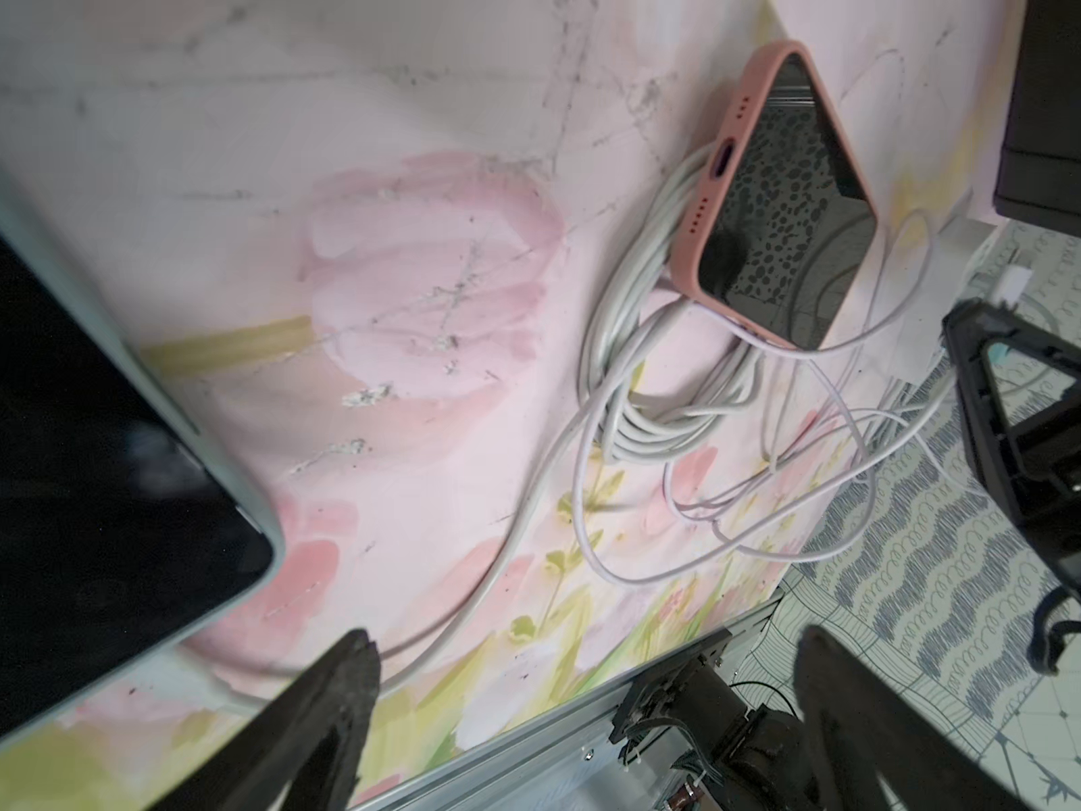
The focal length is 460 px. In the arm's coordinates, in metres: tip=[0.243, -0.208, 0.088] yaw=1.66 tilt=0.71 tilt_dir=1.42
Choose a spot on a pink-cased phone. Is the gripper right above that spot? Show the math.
Pink-cased phone: at (767, 60)
Going straight down, the gripper lands at: (429, 450)
Gap right in the image ≈ 0.111 m
Gap up in the image ≈ 0.094 m
Image right, in the arm's axes = (cos(yaw), sin(yaw)) = (cos(1.66), sin(1.66)) = (-0.089, 0.996)
Image up, in the arm's axes = (-sin(yaw), cos(yaw)) = (-0.996, -0.089)
Move = gap right × image right + gap up × image up = 0.111 × (-0.089, 0.996) + 0.094 × (-0.996, -0.089) = (-0.104, 0.102) m
New position = tip + move = (0.243, -0.208) + (-0.104, 0.102) = (0.139, -0.106) m
Length of the move = √((-0.104)² + 0.102²) = 0.146 m
Lined up (within 0.02 m)? 0.146 ≥ 0.02, so no
